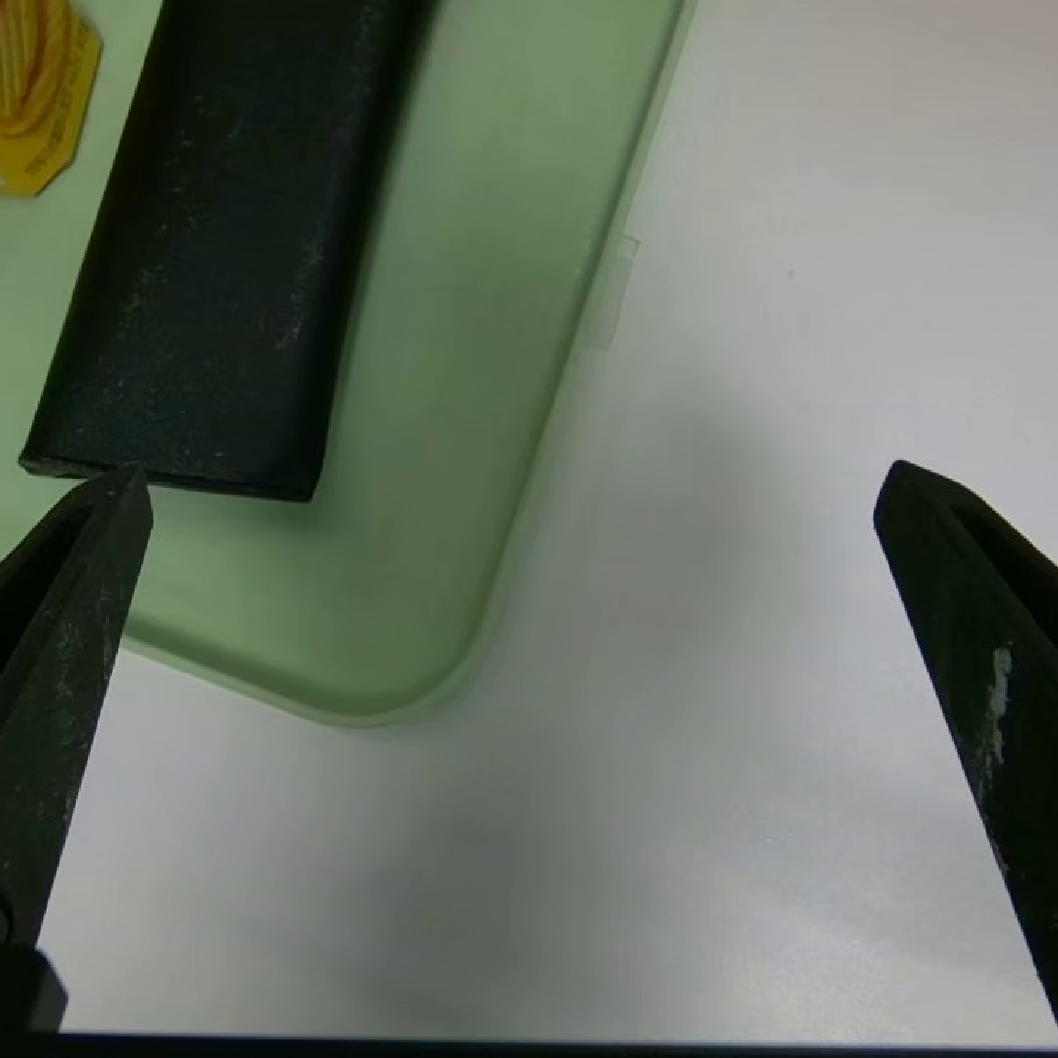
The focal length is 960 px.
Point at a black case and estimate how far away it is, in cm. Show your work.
Pixel: (188, 394)
Edges: (102, 205), (357, 266)
Apparent span = sqrt((357 - 102)**2 + (266 - 205)**2) = 262 px
Actual span ~ 6.5 cm
Distance = focal length * actual span / apparent span = 960 * 6.5 / 262 = 23.8 cm
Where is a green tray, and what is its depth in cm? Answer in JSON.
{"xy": [312, 600], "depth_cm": 24.6}
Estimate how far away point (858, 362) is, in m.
0.228
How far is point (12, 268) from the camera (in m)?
0.282
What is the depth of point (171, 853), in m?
0.245
